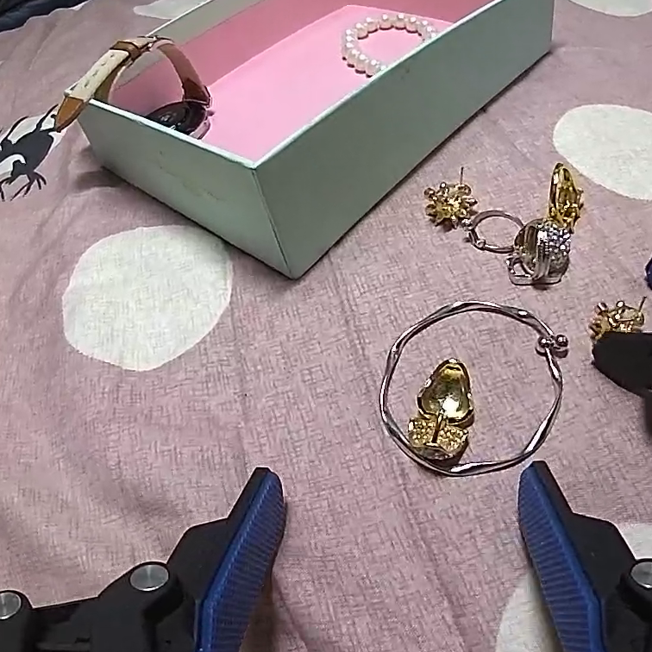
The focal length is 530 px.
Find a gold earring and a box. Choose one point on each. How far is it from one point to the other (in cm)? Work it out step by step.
Gold earring: at (437, 433), depth ≈ 13.6 cm
Box: at (308, 141), depth ≈ 14.4 cm
Gap in the image plane ≈ 9.0 cm
Depth gap = 14.4 - 13.6 = 0.8 cm
Straight-line distance = √(gap in the image plane² + depth gap²) = √(9.0² + 0.8²) = 9.0 cm
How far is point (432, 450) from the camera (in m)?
0.13
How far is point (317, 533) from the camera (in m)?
0.12
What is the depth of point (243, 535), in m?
0.09
